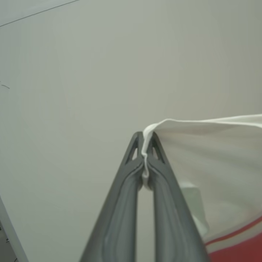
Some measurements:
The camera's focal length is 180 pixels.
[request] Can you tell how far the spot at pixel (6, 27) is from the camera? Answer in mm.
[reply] 383 mm
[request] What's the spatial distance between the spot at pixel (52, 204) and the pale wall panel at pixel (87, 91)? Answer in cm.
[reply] 29.9 cm
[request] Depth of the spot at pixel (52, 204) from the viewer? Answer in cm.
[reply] 45.9 cm
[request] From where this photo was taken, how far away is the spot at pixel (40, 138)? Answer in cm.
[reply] 43.1 cm
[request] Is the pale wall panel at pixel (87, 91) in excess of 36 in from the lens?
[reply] no
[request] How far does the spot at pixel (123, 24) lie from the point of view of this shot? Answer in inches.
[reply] 15.3 in
